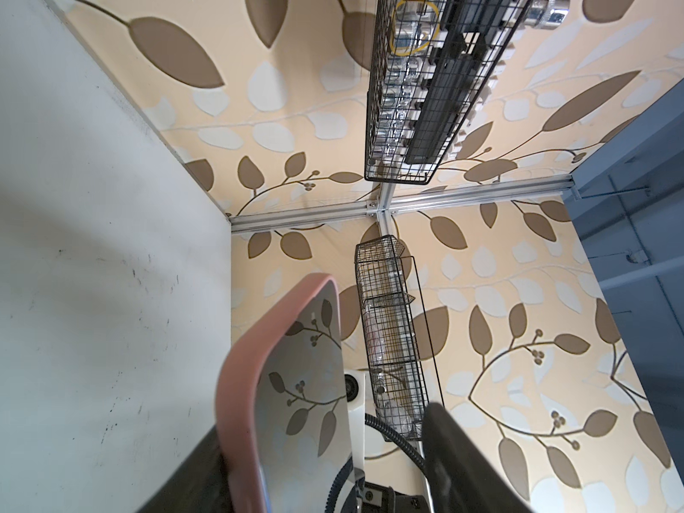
Prompt: From the case at (239, 377), how far is the spot at (255, 495), in mm? Just the number.
Response: 28

Prompt: Give me the depth of the spot at (41, 306). Measure in mm. Just the number.
Response: 239

Prompt: Does the case at (239, 377) or the spot at (166, 425) sit farther from the camera?
Response: spot at (166, 425)

Prompt: Report the depth value at the spot at (255, 495). Measure in mm. Just the number.
Response: 72

Prompt: Camera distance of the spot at (408, 330), in mm? Just the number.
Response: 685

Prompt: Tell me the distance between the spot at (546, 120) and the spot at (454, 446). Measure in mm. Just the number.
Response: 720

Prompt: What is the distance between the spot at (196, 78) and the spot at (408, 330), measured point to point, in mm? Just the number.
Response: 613

